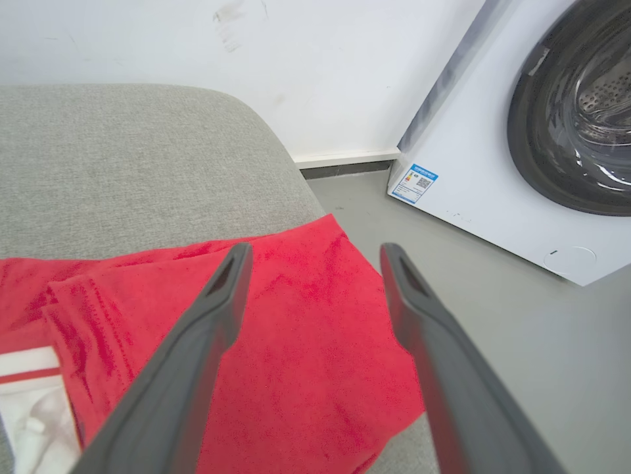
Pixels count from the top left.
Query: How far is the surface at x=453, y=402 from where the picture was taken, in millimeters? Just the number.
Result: 61
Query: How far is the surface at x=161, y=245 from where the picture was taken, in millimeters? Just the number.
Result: 211
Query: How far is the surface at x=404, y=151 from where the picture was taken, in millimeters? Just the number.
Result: 820
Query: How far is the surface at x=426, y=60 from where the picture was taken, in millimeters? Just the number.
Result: 659
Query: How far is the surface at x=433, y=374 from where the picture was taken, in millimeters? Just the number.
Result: 69
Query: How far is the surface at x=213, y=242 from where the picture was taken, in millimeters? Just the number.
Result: 222
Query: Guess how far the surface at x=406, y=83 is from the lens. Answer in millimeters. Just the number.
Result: 687
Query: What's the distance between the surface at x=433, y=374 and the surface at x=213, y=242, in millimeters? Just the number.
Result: 182
